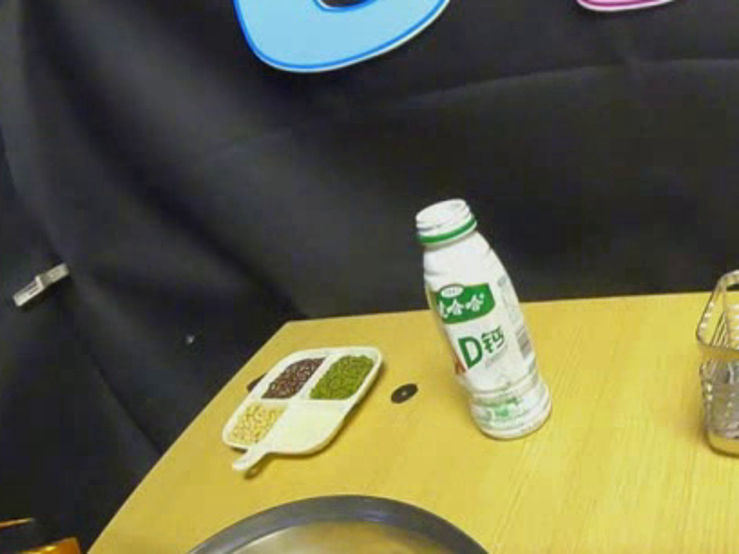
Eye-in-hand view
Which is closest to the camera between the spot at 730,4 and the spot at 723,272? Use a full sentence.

For the spot at 730,4 versus the spot at 723,272, closer to the camera is the spot at 730,4.

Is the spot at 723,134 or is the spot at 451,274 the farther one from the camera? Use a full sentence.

Out of the spot at 723,134 and the spot at 451,274, the one further from the camera is the spot at 723,134.

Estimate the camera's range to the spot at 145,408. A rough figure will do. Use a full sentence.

From the viewpoint of this photo, the spot at 145,408 is 105 centimetres away.

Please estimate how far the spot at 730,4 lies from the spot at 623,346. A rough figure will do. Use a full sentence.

The 3D distance between the spot at 730,4 and the spot at 623,346 comes to 43 centimetres.

